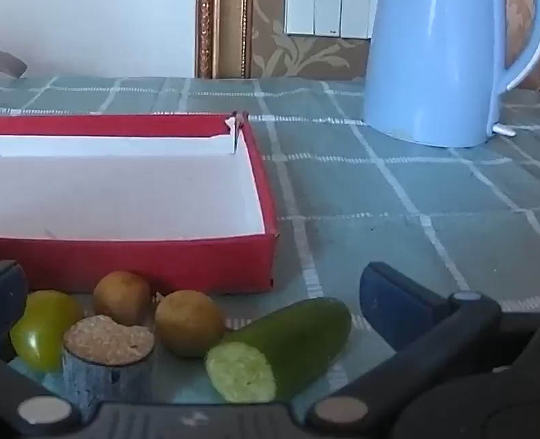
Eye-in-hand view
Prompt: How far apart, point to point, are the point at [239, 296] and the point at [348, 364]?
Options: 44 cm | 7 cm | 13 cm | 24 cm
Response: 7 cm

Prompt: Which is nearest the camera out of the green tomato at [46, 327] and the point at [348, 364]?
Options: the point at [348, 364] | the green tomato at [46, 327]
Response: the green tomato at [46, 327]

Prompt: Could you estimate how far the pale blue kettle at [446, 32] is from the camera?
Options: 31 cm | 45 cm
Response: 45 cm

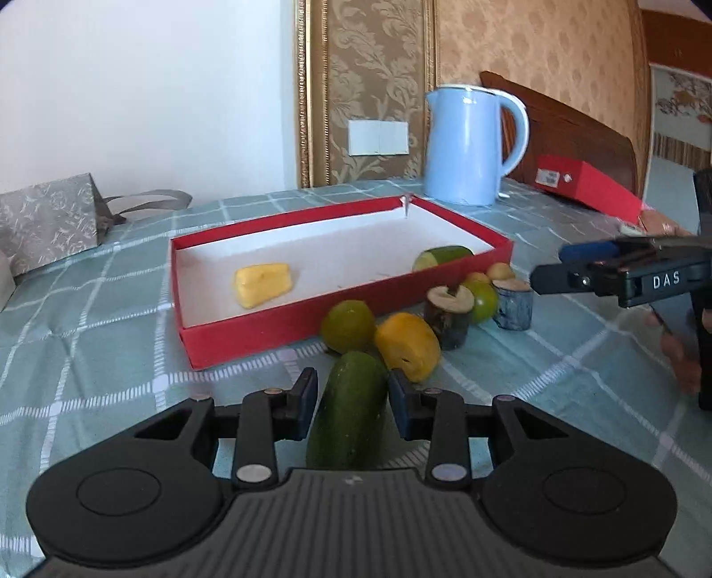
Prompt: How far apart, point to point, are the green fruit at [349, 326] and the orange fruit at [407, 347]?
Options: 4 cm | 2 cm
Response: 4 cm

Prompt: Which is nearest the camera out of the blue kettle at [467, 146] and the point at [518, 50]?
Options: the blue kettle at [467, 146] | the point at [518, 50]
Response: the blue kettle at [467, 146]

Prompt: Could you estimate how far the dark green cucumber at [351, 418] is from the camera?
Options: 13 cm | 131 cm | 60 cm | 27 cm
Response: 13 cm

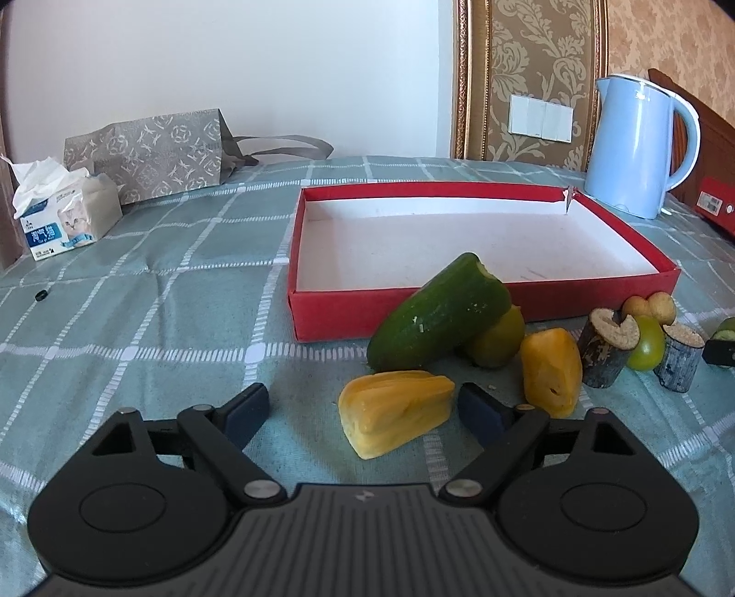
Prompt: How far apart, point to point, are the empty red tray at [459, 237] and the grey patterned bag at [146, 154]?
Options: 22 cm | 45 cm
Response: 45 cm

Prompt: Which is nearest the camera out of the empty red tray at [459, 237] and the grey patterned bag at [146, 154]?
Options: the grey patterned bag | the empty red tray
Response: the empty red tray

Prompt: Could you estimate how far the light blue kettle at [636, 144] is from the camera?
Options: 37 cm | 66 cm
Response: 37 cm

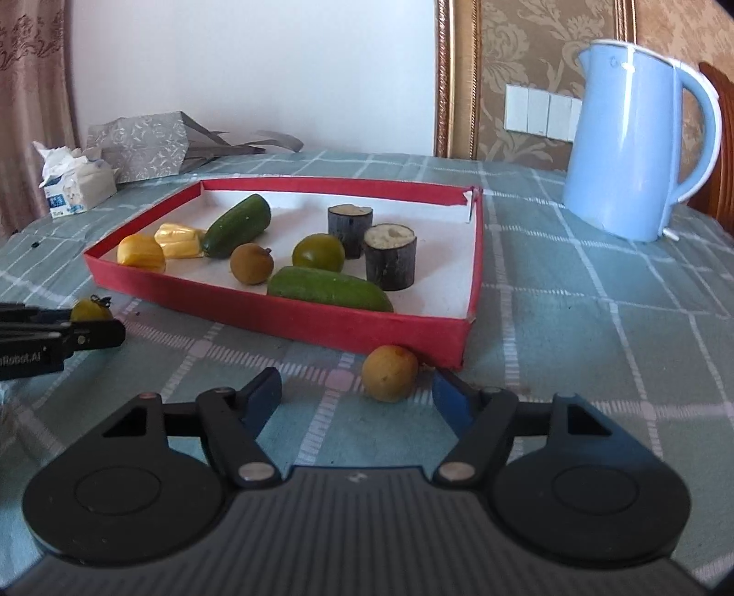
Prompt: How far apart, point to point, are the point at [169, 329] and the tray at [294, 317]?
Options: 6 cm | 10 cm | 25 cm | 16 cm
Response: 10 cm

Prompt: Which is nearest the camera out of the tray at [294, 317] and the loose longan at [390, 372]?
Options: the tray | the loose longan
Response: the loose longan

Prompt: Could you estimate how far the point at [457, 364] is from the camera?
Options: 17 cm | 10 cm
Response: 17 cm

